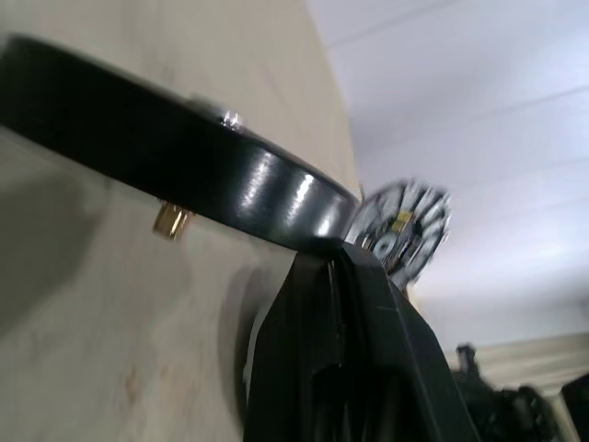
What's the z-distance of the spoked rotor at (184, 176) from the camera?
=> ~6 centimetres
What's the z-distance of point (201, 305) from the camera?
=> ~17 centimetres
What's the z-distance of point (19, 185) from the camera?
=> ~9 centimetres
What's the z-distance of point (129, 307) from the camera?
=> ~13 centimetres
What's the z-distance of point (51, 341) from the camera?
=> ~10 centimetres
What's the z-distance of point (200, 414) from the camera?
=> ~15 centimetres
